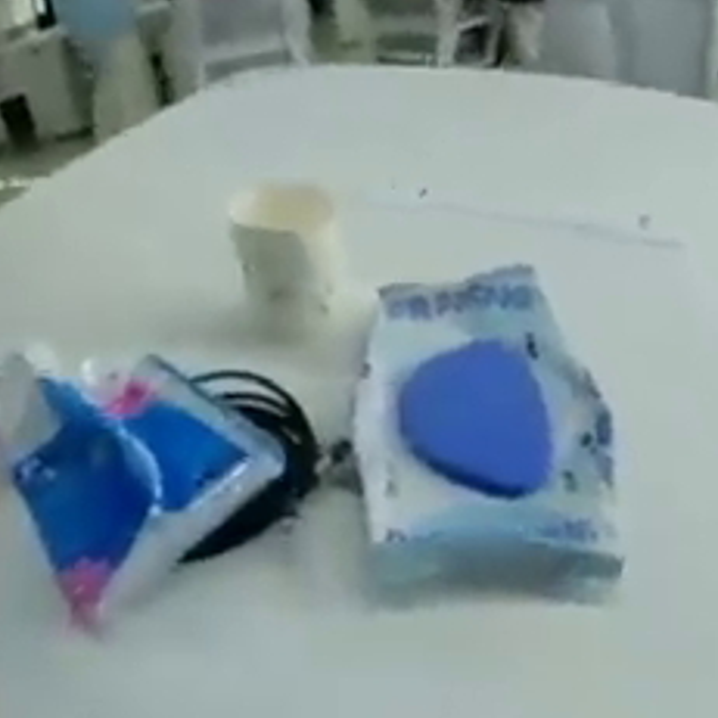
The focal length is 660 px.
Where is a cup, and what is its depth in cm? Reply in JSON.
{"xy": [281, 219], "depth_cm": 37.7}
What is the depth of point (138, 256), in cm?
53.9
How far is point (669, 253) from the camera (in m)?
0.426
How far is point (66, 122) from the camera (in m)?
4.059
